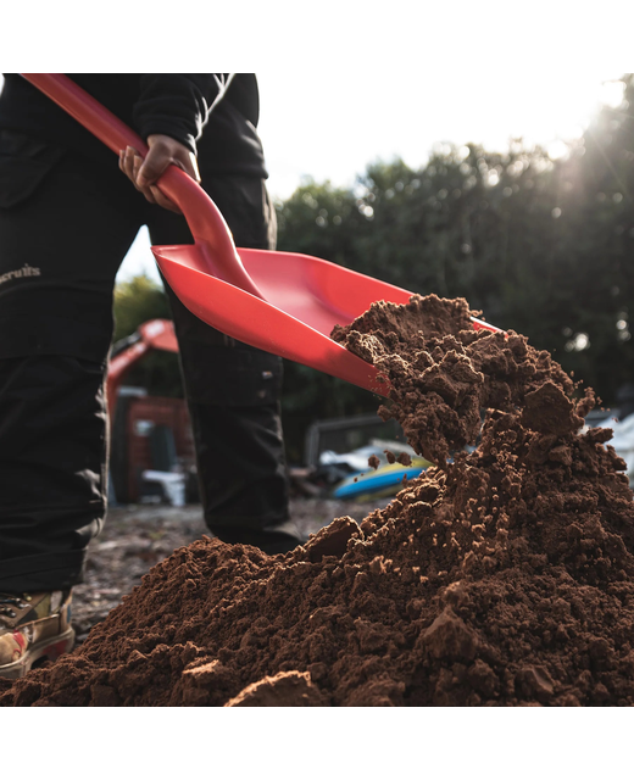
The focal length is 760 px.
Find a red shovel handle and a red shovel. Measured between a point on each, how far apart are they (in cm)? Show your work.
Red shovel handle: pixel (168, 183), depth ≈ 101.3 cm
Red shovel: pixel (245, 274), depth ≈ 106.0 cm
Gap across the image ≈ 15.0 cm
Depth gap = 106.0 - 101.3 = 4.7 cm
Total distance = √(gap across the image² + depth gap²) = √(15.0² + 4.7²) = 15.7 cm
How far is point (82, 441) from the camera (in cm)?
101.2
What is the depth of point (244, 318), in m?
0.903
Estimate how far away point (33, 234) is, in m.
1.004
